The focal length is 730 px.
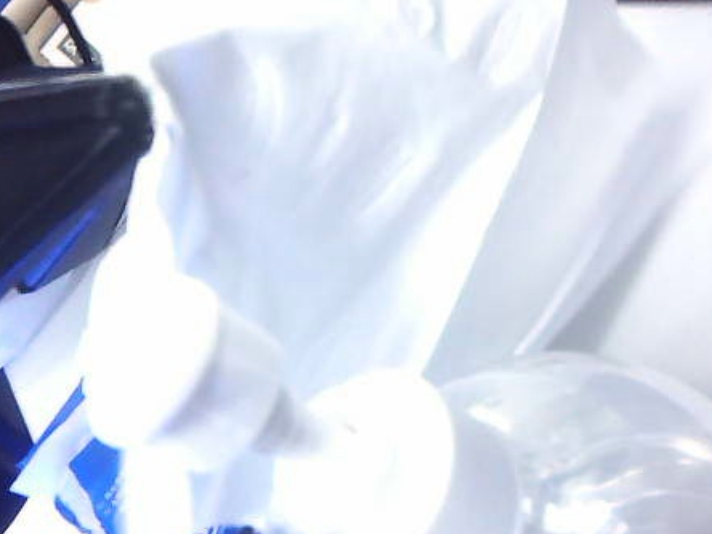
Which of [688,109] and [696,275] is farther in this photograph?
[688,109]

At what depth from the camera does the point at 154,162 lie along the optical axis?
0.368 ft

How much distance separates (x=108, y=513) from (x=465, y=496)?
7.18 inches

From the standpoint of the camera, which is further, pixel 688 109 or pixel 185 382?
pixel 688 109

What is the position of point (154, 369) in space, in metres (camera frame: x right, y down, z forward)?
(-0.026, 0.013, 0.094)

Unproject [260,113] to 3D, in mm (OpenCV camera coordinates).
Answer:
(-16, -26, 121)

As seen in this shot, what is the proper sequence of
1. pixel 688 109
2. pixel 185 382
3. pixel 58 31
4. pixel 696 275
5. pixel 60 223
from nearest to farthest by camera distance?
1. pixel 185 382
2. pixel 60 223
3. pixel 696 275
4. pixel 688 109
5. pixel 58 31

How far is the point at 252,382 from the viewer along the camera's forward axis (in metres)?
0.100

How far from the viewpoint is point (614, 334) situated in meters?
0.231

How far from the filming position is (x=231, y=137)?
11.9 centimetres

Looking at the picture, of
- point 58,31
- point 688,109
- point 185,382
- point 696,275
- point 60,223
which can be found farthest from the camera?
point 58,31

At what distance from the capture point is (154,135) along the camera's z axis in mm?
111

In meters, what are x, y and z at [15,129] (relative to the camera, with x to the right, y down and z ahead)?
(-0.054, -0.022, 0.115)

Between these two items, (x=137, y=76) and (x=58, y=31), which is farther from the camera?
(x=58, y=31)

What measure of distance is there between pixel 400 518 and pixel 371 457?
10 mm

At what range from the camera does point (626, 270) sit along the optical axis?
0.241 meters

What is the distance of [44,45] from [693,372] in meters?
0.391

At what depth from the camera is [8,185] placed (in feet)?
0.398

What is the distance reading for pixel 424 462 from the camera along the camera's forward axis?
11.8 centimetres

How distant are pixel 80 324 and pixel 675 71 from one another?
392 millimetres

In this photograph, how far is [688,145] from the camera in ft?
0.824
